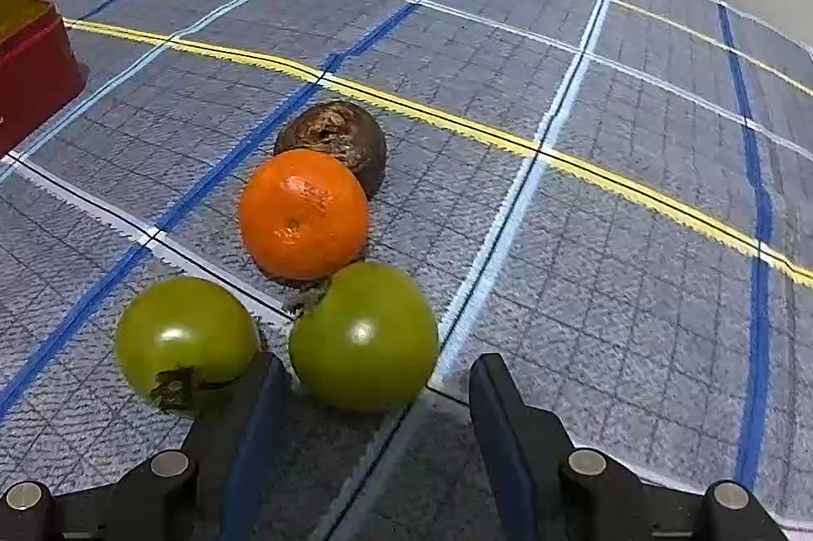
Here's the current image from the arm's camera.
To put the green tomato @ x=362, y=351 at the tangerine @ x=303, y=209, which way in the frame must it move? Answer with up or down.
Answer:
up
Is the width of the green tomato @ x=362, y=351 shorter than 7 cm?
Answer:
yes
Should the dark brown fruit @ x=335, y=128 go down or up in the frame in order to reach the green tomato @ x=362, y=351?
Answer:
down
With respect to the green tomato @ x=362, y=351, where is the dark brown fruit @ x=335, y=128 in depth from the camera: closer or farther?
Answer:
farther
